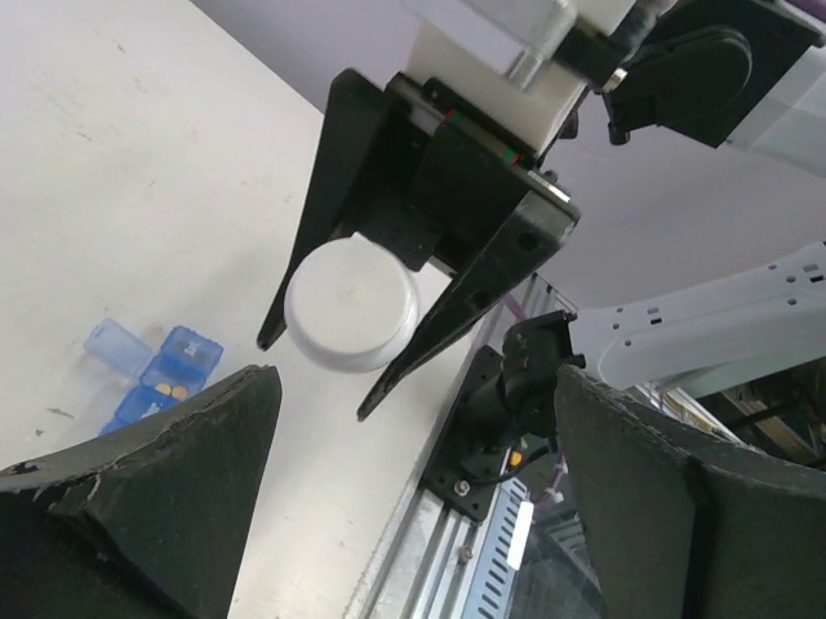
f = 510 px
A grasp on the small white cap seen at (351, 306) requires a jaw opening of about 4.6 cm.
